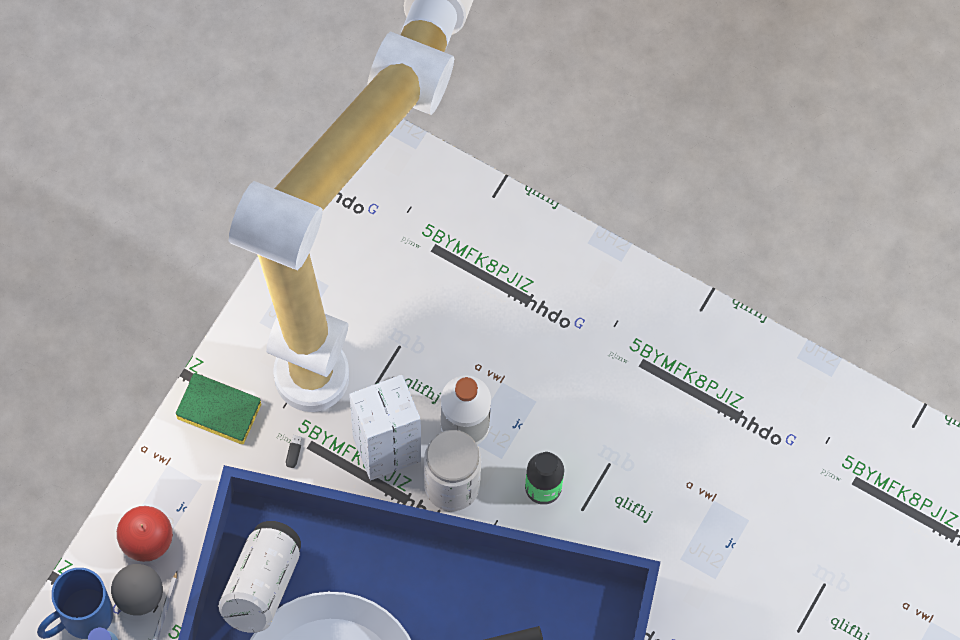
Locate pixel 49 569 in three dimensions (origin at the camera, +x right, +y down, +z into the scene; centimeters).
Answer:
(-71.6, 41.5, 513.7)

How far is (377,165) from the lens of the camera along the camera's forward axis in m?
4.380

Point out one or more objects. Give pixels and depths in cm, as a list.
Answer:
- plug [293, 451]: 423.0 cm
- ball [136, 589]: 410.2 cm

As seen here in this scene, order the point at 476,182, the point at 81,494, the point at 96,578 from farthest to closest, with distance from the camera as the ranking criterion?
the point at 81,494
the point at 476,182
the point at 96,578

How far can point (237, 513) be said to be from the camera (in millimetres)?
4206

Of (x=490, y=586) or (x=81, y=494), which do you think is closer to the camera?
(x=490, y=586)

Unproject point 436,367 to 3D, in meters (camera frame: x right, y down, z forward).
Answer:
(-0.060, 0.066, 4.282)

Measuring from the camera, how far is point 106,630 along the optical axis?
4.016 m

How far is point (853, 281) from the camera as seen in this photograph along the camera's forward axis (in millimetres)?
5326

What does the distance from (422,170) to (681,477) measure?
575 millimetres

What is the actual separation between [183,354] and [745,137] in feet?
3.450

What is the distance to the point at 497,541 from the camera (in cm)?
415.7

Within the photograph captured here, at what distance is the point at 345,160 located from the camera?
12.087ft

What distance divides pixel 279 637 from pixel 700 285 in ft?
2.526

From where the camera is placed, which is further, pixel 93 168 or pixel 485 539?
pixel 93 168

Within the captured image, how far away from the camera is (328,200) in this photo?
11.995ft

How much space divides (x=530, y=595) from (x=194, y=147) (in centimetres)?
149.9

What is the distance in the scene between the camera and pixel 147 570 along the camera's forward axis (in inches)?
162.27
